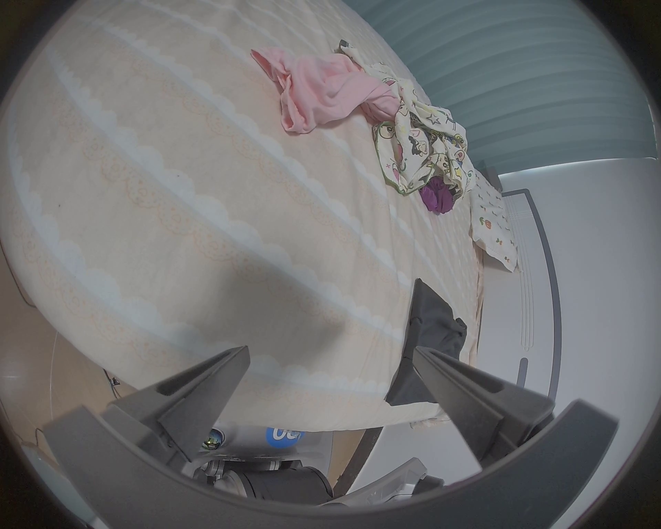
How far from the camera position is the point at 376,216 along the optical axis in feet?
0.715

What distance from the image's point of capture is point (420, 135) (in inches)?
10.12

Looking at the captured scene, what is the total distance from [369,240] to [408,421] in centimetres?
38.4

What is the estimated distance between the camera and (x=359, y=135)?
0.210 meters

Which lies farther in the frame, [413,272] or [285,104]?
[413,272]

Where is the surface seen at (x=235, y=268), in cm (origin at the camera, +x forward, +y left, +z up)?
(11.2, 6.3, -0.3)

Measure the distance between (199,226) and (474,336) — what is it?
105.9 cm

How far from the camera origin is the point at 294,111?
0.443 ft

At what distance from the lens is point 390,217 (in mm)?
243

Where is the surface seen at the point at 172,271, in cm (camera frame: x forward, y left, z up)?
(8.5, 9.3, -0.4)

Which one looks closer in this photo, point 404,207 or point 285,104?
point 285,104

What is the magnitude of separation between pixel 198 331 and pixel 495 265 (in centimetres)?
127.0

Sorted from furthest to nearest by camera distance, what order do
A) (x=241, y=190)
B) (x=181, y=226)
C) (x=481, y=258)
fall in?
(x=481, y=258) → (x=241, y=190) → (x=181, y=226)

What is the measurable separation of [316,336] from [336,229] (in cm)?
10.2

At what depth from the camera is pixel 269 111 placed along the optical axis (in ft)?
0.434

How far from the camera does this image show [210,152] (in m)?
0.102

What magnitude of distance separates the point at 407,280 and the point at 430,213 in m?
0.197

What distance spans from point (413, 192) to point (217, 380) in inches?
14.67

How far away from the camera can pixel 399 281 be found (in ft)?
0.808

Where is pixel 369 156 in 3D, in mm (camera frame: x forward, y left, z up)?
(219, -54, 149)

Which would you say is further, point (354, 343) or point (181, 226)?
point (354, 343)

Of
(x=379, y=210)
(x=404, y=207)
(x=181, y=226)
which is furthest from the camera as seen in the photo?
(x=404, y=207)

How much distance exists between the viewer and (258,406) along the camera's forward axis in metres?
0.111
